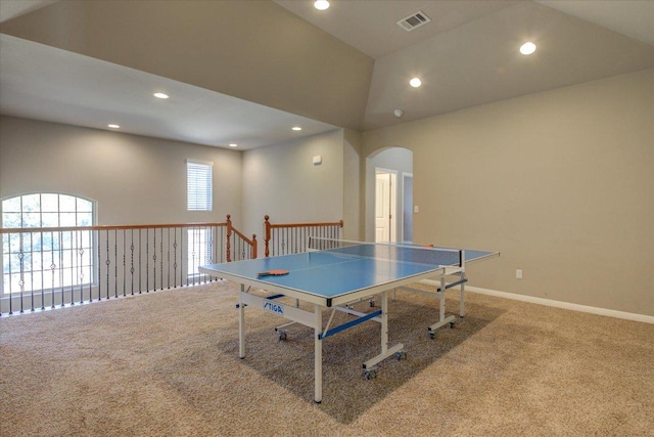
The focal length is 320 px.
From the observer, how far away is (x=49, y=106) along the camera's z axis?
15.1 ft

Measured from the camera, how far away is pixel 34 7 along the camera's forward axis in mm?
2611

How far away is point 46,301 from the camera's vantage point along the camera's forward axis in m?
5.50

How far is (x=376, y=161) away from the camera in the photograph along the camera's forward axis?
22.5ft

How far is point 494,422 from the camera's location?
6.18ft

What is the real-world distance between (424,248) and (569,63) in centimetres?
275

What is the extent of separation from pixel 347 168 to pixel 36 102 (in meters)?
4.74

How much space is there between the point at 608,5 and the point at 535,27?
32.0 inches

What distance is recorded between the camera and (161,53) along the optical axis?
338cm

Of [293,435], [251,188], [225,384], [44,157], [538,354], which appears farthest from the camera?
[251,188]

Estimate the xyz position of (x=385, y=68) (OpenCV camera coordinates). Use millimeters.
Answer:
(844, -2159, 4605)

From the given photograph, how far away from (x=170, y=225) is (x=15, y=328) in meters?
2.09

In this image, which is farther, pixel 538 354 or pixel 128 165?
pixel 128 165

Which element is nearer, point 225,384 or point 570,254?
point 225,384

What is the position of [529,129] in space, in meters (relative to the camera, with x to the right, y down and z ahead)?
(2.72, -1.19, 4.30)

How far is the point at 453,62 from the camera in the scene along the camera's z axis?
4172 millimetres

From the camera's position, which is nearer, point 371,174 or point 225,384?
point 225,384

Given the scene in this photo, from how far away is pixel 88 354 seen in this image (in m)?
2.74

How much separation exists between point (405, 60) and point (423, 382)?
12.9 feet

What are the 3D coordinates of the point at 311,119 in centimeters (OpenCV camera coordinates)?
(-26, -165, 532)

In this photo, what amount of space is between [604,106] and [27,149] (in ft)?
27.1

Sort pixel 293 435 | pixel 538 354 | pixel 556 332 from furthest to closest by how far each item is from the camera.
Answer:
1. pixel 556 332
2. pixel 538 354
3. pixel 293 435

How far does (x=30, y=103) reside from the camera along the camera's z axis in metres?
4.46
